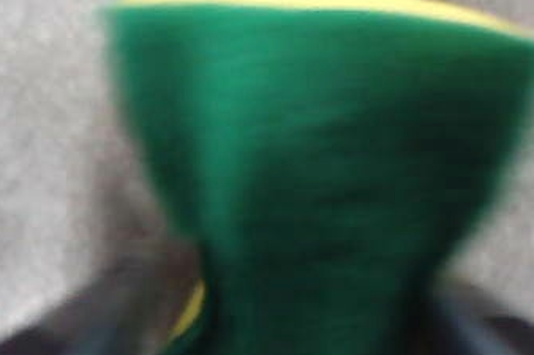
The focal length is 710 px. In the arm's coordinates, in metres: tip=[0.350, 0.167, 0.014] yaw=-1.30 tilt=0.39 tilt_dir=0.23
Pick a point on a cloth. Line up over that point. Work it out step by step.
Cloth: at (324, 223)
Spot straight below the gripper: (279, 258)
Gap right in the image ≈ 0.007 m
Gap up in the image ≈ 0.010 m
Image right, in the arm's axes = (cos(yaw), sin(yaw)) = (cos(-1.30), sin(-1.30)) = (0.267, -0.964)
Image up, in the arm's axes = (-sin(yaw), cos(yaw)) = (0.964, 0.267)
Move = gap right × image right + gap up × image up = 0.007 × (0.267, -0.964) + 0.010 × (0.964, 0.267) = (0.012, -0.004) m
New position = tip + move = (0.350, 0.167) + (0.012, -0.004) = (0.362, 0.163) m
Distance to move = √(0.012² + (-0.004)²) = 0.013 m
Lined up before moving (within 0.02 m)? 0.013 < 0.02, so yes
